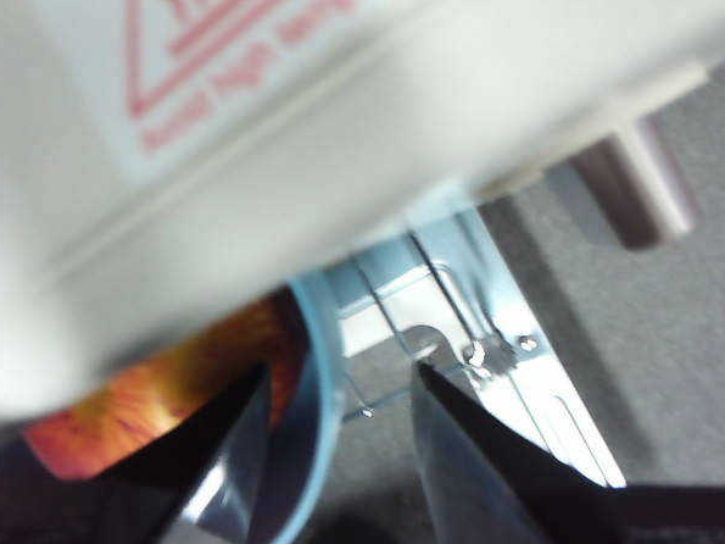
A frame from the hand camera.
How far off is the cream-white oven near (310, 125) from whoever took this picture?
(a) 1.2 inches
(b) 1.7 inches
(b) 1.7 inches
In the wrist view, how should the gripper be shifted to sit in line with the cream-white oven near (310, 125)?
(a) left by 0.1 inches, down by 2.7 inches
(b) left by 0.1 inches, up by 2.7 inches
(b) left by 0.1 inches, up by 2.7 inches
The gripper needs to line up with the red-orange apple near (159, 389); what side-to-side move does that take?
(a) right by 1.6 inches
(b) left by 1.6 inches
(b) left by 1.6 inches
Find the depth of the red-orange apple near (159, 389).
(a) 2.9 inches
(b) 4.8 inches
(b) 4.8 inches
